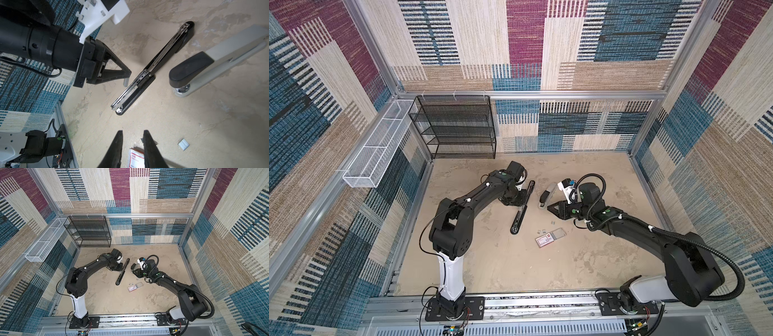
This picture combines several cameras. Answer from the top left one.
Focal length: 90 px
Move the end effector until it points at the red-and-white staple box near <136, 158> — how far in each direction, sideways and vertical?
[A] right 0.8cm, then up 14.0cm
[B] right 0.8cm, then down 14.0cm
B

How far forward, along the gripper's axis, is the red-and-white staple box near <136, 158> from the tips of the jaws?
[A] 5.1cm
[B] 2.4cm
A

